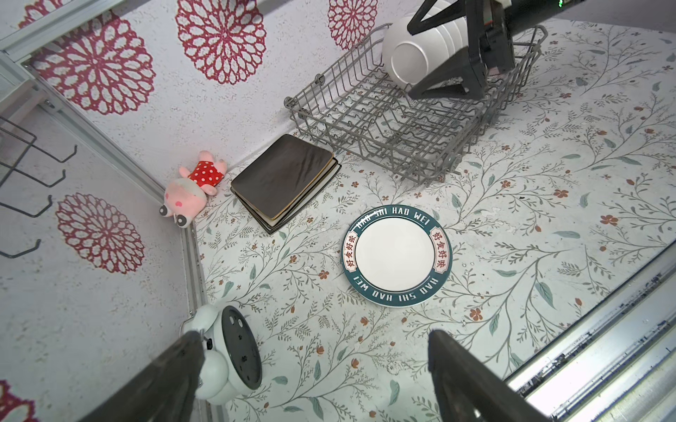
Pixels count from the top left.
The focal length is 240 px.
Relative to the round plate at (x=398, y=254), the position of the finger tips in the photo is lower.
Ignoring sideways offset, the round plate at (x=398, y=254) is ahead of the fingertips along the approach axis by 27 centimeters.
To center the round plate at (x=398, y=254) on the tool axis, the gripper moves 14 centimeters right and 16 centimeters down.
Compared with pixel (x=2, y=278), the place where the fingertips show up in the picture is lower.
